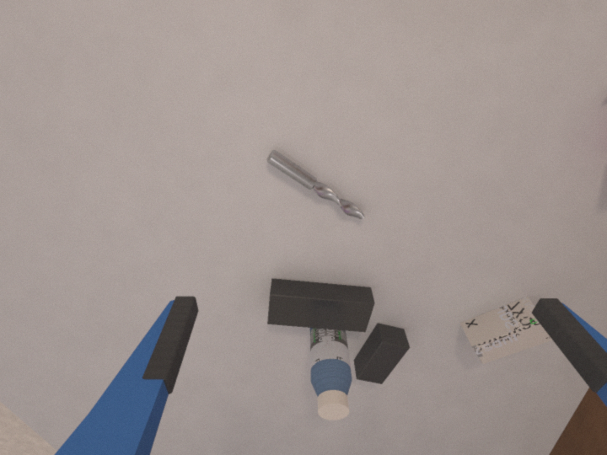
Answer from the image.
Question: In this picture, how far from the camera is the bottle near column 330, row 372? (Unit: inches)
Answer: Roughly 12.8 in.

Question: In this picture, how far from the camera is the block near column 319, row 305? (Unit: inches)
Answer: Roughly 13.6 in.

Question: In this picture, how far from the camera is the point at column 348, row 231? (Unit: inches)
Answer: Roughly 12.8 in.

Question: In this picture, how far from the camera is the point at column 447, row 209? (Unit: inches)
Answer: Roughly 12.3 in.

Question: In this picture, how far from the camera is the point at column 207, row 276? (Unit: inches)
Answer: Roughly 14.2 in.

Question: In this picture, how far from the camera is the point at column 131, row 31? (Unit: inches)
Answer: Roughly 9.2 in.

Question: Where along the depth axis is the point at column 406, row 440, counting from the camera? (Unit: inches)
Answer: Maybe 22.0 in.

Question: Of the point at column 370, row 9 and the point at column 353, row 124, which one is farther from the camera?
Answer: The point at column 353, row 124 is the farther one.

